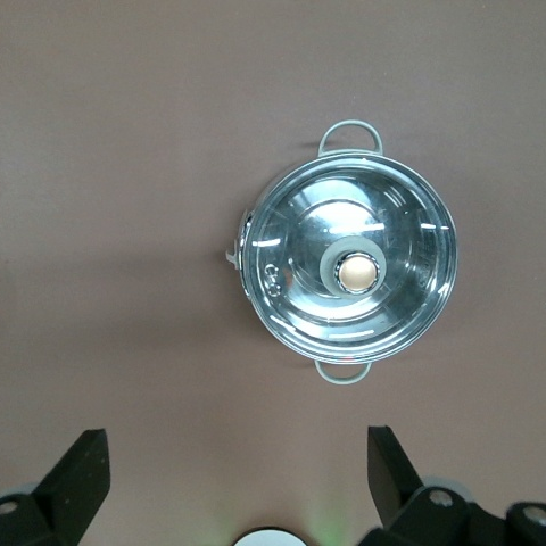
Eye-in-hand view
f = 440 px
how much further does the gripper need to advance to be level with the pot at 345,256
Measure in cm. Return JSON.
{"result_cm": 29.1}
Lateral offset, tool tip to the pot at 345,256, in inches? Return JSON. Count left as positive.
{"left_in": -3.6}
